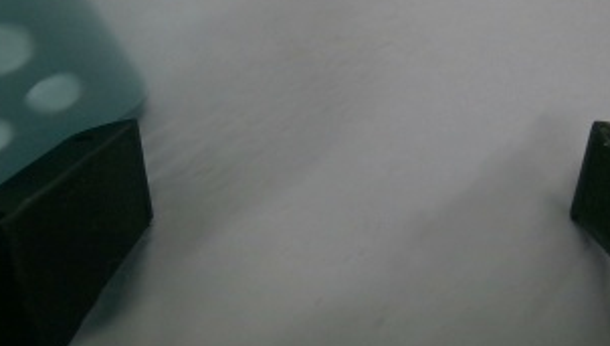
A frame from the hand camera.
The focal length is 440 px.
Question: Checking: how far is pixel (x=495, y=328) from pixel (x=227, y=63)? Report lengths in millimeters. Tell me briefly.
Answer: Roughly 88 mm.

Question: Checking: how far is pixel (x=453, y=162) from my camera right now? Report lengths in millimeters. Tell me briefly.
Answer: Estimated at 101 mm.

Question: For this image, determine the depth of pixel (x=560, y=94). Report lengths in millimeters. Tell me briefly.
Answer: Depth: 105 mm.

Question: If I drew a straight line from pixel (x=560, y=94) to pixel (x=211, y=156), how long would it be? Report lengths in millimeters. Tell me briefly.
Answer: About 88 mm.

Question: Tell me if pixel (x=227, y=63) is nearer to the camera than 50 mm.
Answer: No.

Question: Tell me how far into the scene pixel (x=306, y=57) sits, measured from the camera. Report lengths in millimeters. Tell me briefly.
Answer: Depth: 113 mm.

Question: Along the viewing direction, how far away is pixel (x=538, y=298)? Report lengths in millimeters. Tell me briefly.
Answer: The depth is 90 mm.

